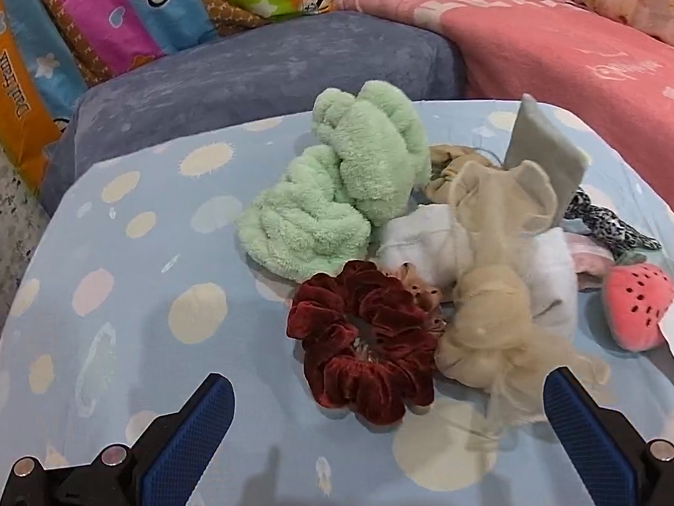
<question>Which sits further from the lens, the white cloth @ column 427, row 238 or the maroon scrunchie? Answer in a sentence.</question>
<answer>The white cloth is the more distant one.</answer>
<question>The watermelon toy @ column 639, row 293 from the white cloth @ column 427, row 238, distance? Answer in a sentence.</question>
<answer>The distance is about 136 millimeters.</answer>
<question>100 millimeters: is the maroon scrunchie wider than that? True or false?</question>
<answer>False.</answer>
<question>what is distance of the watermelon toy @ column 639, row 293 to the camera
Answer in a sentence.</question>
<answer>That's 192 millimeters.</answer>
